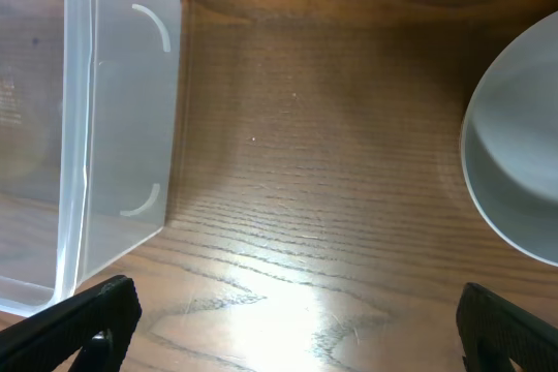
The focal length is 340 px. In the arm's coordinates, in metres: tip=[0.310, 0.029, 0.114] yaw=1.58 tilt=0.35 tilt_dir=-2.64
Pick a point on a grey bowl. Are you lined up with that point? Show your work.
Grey bowl: at (554, 145)
Going straight down, the gripper lands at: (326, 214)
Offset right in the image ≈ 0.127 m
Offset up in the image ≈ 0.047 m
Image right, in the arm's axes = (cos(yaw), sin(yaw)) = (cos(1.58), sin(1.58)) = (-0.009, 1.000)
Image up, in the arm's axes = (-sin(yaw), cos(yaw)) = (-1.000, -0.009)
Move = offset right × image right + offset up × image up = 0.127 × (-0.009, 1.000) + 0.047 × (-1.000, -0.009) = (-0.048, 0.127) m
Target = tip + move = (0.310, 0.029) + (-0.048, 0.127) = (0.262, 0.156) m
Length of the move = √((-0.048)² + 0.127²) = 0.136 m
Lined up (within 0.02 m)? 0.136 ≥ 0.02, so no
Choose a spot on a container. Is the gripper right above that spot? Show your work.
Container: at (120, 123)
Going straight down, the gripper lands at: (326, 214)
Offset right in the image ≈ -0.145 m
Offset up in the image ≈ 0.059 m
Image right, in the arm's axes = (cos(yaw), sin(yaw)) = (cos(1.58), sin(1.58)) = (-0.009, 1.000)
Image up, in the arm's axes = (-sin(yaw), cos(yaw)) = (-1.000, -0.009)
Move = offset right × image right + offset up × image up = -0.145 × (-0.009, 1.000) + 0.059 × (-1.000, -0.009) = (-0.058, -0.146) m
Target = tip + move = (0.310, 0.029) + (-0.058, -0.146) = (0.252, -0.117) m
Length of the move = √((-0.058)² + (-0.146)²) = 0.157 m
Lined up (within 0.02 m)? 0.157 ≥ 0.02, so no
